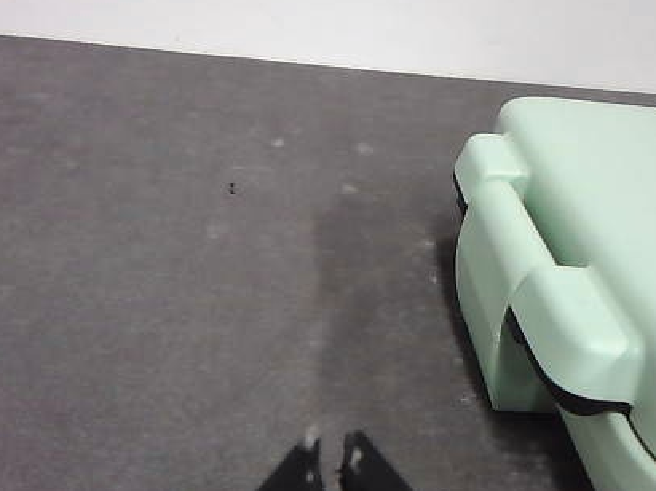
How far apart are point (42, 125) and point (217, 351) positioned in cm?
27.9

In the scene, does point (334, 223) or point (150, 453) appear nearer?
point (150, 453)

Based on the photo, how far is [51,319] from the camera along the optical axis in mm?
331

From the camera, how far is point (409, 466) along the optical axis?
0.274 meters

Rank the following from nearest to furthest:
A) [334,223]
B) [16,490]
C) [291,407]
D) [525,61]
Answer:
[16,490], [291,407], [334,223], [525,61]

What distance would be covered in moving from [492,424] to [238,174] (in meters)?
0.254

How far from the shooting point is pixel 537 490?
270mm

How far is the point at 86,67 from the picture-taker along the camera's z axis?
2.076 feet

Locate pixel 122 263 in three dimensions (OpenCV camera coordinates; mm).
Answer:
(-106, 10, 376)

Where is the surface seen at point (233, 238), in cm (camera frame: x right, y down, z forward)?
(-5.3, -0.4, 41.0)

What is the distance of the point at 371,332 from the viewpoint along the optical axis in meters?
0.347

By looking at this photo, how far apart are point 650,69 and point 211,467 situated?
0.646 metres

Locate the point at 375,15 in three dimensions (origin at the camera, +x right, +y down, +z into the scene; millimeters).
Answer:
(45, -215, 690)

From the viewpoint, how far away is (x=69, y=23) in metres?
0.678

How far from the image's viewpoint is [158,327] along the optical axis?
1.091 ft

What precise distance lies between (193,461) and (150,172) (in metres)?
0.249

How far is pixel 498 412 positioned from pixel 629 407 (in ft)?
0.280

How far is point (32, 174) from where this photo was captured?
45.1cm

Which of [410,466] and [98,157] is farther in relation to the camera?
[98,157]

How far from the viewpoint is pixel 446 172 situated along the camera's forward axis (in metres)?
0.519

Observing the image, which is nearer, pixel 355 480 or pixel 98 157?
pixel 355 480

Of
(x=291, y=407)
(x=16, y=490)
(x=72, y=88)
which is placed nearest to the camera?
(x=16, y=490)

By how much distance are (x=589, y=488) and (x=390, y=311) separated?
128 millimetres
